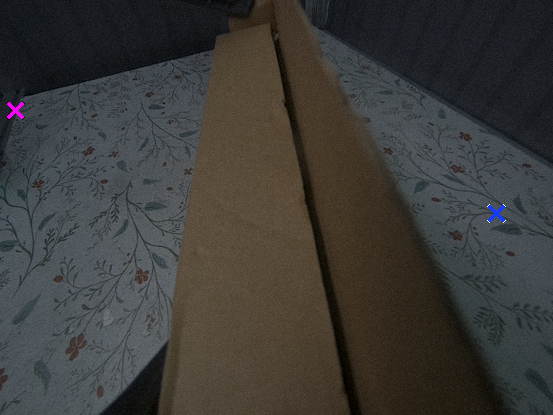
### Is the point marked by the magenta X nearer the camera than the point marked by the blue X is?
no

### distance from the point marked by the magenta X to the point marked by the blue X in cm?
80.6

